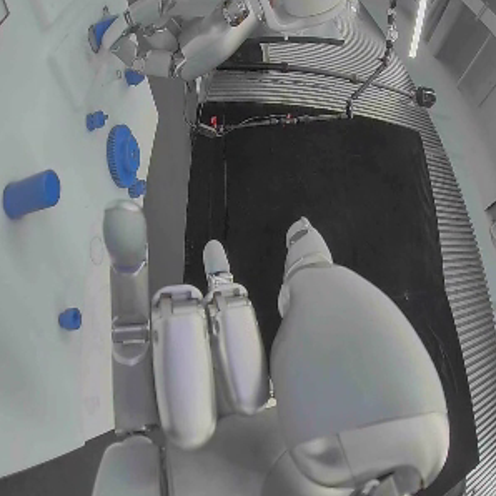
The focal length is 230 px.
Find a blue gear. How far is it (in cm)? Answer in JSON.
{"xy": [122, 148], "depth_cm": 19.0}
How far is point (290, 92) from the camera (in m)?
1.080
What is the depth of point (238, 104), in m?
1.009
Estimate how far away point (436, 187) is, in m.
1.206
